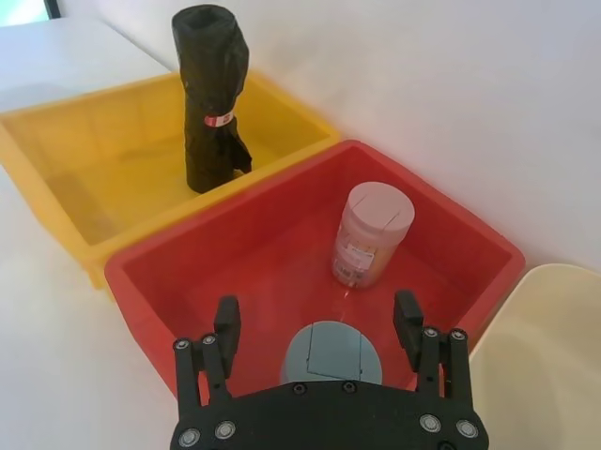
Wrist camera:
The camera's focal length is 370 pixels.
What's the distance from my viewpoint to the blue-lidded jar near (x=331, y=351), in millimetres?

186 millimetres

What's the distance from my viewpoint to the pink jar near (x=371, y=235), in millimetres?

259 millimetres

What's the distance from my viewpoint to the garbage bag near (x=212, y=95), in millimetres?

276 millimetres

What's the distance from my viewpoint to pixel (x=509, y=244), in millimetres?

284 millimetres

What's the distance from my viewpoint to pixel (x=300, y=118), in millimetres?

363 millimetres

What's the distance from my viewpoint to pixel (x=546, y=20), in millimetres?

225 millimetres

